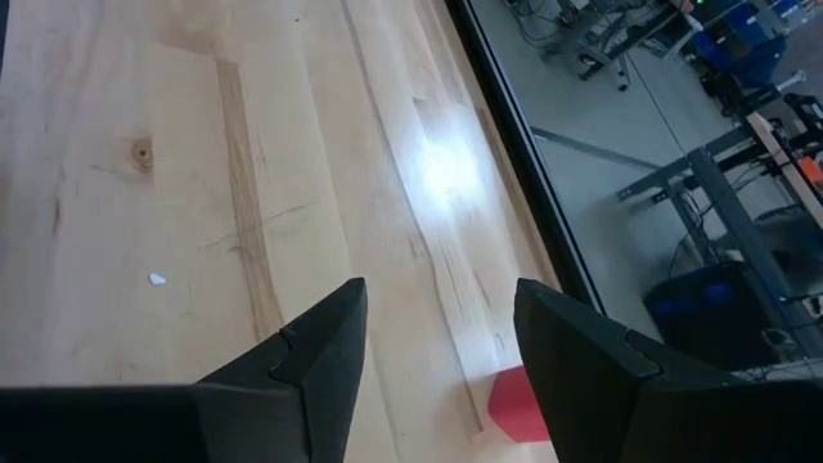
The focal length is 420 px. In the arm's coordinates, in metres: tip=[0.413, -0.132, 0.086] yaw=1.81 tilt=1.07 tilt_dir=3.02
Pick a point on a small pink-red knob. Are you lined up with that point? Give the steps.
Small pink-red knob: at (520, 404)
Where the gripper would land if it went straight down: (305, 381)
Error right in the picture ≈ 0.112 m
Error up in the picture ≈ 0.002 m
Picture right, in the arm's axes = (cos(yaw), sin(yaw)) = (cos(1.81), sin(1.81)) = (-0.237, 0.972)
Picture up, in the arm's axes = (-sin(yaw), cos(yaw)) = (-0.972, -0.237)
Move = error right × picture right + error up × picture up = 0.112 × (-0.237, 0.972) + 0.002 × (-0.972, -0.237) = (-0.028, 0.108) m
Target = tip + move = (0.413, -0.132) + (-0.028, 0.108) = (0.385, -0.024) m
Distance to move = √((-0.028)² + 0.108²) = 0.112 m
Lined up (within 0.02 m)? 0.112 ≥ 0.02, so no
